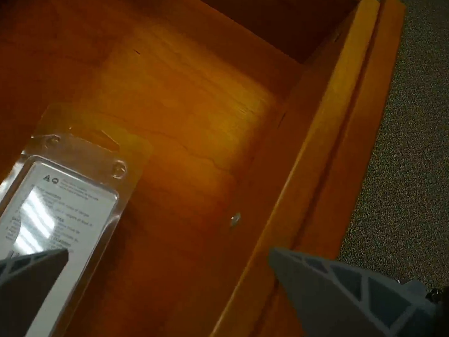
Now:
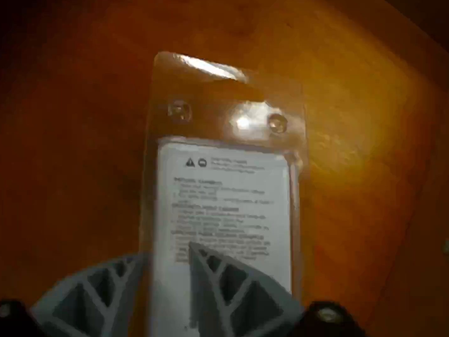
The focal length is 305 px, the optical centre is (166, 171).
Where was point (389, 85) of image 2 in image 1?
[222, 96]
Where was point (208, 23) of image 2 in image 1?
[70, 56]
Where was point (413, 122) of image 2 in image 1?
[242, 126]
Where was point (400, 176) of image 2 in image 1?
[223, 169]
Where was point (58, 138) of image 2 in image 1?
out of view
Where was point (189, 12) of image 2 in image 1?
[55, 48]
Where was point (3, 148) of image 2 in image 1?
out of view
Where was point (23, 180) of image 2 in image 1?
out of view
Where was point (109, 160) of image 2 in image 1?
out of view
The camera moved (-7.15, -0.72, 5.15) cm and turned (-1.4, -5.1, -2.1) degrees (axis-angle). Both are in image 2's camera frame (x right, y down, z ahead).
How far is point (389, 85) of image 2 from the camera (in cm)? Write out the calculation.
Match in image 1: (222, 96)
Lens distortion: too large to triangulate
Estimated depth ~ 17.2 cm
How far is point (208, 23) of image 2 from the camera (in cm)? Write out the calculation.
Match in image 1: (70, 56)
Lens distortion: small
Corrected for the turn = (70, 56) rotated by (1.4, 5.1, 2.1) degrees = (103, 47)
Shift in x = 103 - 208 = -105 px
Pixels from centre = 103 - 166 = -63 px
Depth = (focal length * move right - pixels from centre * move ahead) / shift = (305 * (-7.15) - (-63) * 5.15) / (-105) = (-2180.75 - (-324.45)) / (-105) = -1856.3 / (-105) = 17.7 cm
